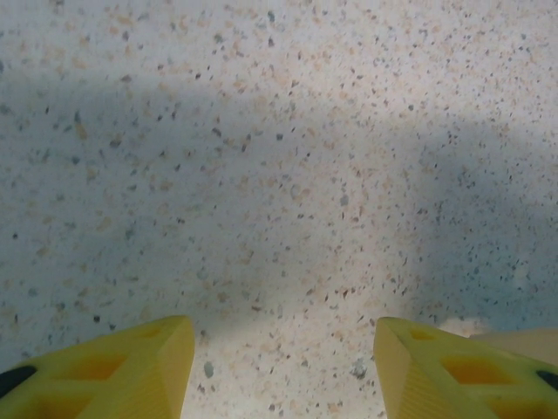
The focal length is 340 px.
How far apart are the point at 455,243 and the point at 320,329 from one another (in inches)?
3.35

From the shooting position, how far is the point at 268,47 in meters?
0.14

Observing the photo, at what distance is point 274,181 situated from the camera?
0.448ft

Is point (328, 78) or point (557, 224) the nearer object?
point (328, 78)

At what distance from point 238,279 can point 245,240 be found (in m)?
0.01

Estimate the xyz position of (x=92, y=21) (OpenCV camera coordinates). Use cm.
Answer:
(-6.5, -6.5, 11.7)

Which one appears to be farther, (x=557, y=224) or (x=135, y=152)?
(x=557, y=224)

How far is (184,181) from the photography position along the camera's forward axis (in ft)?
0.40

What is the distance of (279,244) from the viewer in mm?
135

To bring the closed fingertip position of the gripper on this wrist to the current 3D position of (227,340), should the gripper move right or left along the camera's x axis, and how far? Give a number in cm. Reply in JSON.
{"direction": "left", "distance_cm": 2.0}

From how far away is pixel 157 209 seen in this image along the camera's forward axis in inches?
4.68

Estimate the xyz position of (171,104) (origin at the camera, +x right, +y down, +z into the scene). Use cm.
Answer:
(-3.9, -3.8, 12.4)

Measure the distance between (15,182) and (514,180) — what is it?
234mm

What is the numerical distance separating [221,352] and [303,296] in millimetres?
38

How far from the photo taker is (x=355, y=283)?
0.479ft

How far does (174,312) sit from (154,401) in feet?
0.17

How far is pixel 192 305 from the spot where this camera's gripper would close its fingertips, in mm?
42

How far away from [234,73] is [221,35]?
0.02 metres

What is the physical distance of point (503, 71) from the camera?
7.79 inches

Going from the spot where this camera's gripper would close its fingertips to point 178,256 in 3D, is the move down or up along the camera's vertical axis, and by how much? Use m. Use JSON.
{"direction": "up", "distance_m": 0.018}

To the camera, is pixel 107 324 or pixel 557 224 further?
pixel 557 224

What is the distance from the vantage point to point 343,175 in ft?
0.49

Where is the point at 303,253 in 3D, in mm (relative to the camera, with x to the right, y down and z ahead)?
(10, 18, 138)

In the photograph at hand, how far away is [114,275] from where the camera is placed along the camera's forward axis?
0.11 meters

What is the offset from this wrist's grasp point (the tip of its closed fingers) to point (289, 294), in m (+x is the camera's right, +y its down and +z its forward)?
(0.003, 0.000, 0.041)

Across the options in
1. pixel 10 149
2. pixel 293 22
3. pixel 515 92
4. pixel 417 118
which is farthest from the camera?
pixel 515 92

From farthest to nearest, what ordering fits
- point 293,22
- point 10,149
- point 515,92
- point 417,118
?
point 515,92 → point 417,118 → point 293,22 → point 10,149
